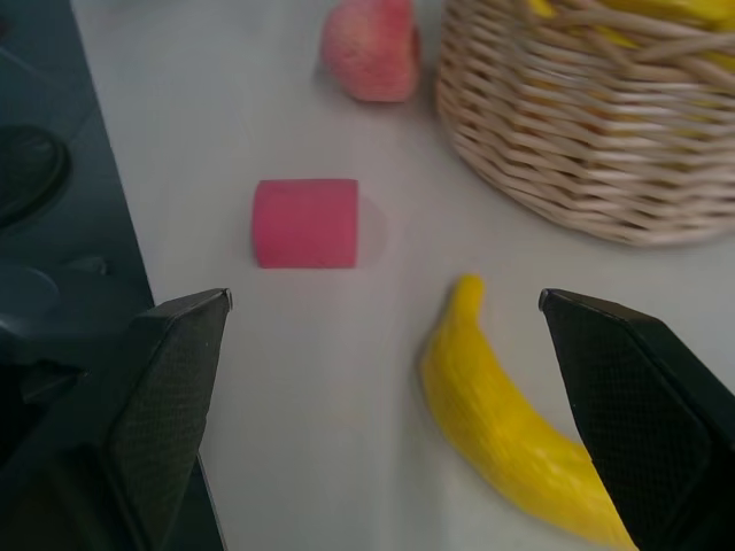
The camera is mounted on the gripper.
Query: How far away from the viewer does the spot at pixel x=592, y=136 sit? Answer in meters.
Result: 0.184
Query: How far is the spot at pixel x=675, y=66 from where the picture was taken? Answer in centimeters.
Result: 15.3
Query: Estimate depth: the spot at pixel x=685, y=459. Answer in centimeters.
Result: 6.1
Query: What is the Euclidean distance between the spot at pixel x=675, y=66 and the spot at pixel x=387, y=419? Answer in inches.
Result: 6.5
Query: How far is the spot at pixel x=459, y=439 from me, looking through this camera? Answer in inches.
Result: 6.4
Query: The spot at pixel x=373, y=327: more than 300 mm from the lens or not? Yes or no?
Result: No
